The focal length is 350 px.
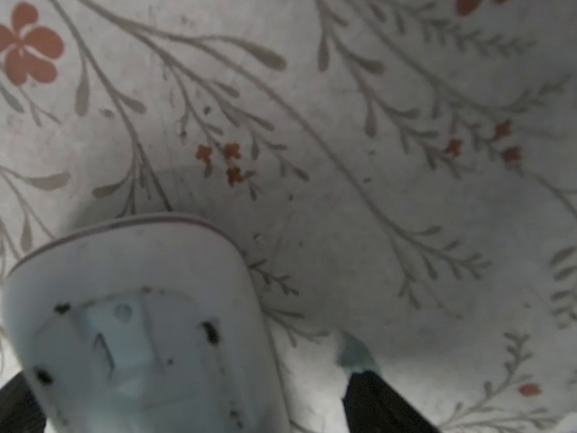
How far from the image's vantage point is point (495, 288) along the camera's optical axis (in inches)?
4.40

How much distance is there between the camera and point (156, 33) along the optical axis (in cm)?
6.5

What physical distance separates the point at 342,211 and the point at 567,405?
0.100m

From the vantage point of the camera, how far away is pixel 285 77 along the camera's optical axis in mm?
75

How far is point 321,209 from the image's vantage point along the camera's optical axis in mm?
91

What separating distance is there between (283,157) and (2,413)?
0.267ft

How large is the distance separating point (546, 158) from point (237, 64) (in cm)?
7.3

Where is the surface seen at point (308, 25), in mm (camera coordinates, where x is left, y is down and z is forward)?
(-3, -36, 71)

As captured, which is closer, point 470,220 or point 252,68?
point 252,68

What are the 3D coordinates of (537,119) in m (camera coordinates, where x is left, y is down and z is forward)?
(-0.052, -0.020, 0.091)

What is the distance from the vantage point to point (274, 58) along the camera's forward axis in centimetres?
7.3

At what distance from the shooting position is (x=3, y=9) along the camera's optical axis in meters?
0.056

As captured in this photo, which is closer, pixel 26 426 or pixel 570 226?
pixel 26 426

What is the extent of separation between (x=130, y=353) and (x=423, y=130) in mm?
78

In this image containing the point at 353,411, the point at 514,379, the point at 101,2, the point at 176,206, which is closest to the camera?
the point at 101,2

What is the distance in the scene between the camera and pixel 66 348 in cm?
6.7

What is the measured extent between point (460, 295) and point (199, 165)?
7.7cm

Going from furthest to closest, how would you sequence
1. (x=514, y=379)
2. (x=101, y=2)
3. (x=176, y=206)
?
1. (x=514, y=379)
2. (x=176, y=206)
3. (x=101, y=2)

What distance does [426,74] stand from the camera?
0.267ft

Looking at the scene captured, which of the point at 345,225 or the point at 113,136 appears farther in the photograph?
the point at 345,225

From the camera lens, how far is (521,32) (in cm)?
8.2

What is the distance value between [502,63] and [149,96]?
7.4 centimetres

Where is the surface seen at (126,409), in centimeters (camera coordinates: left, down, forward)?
(3.6, 4.0, 7.5)
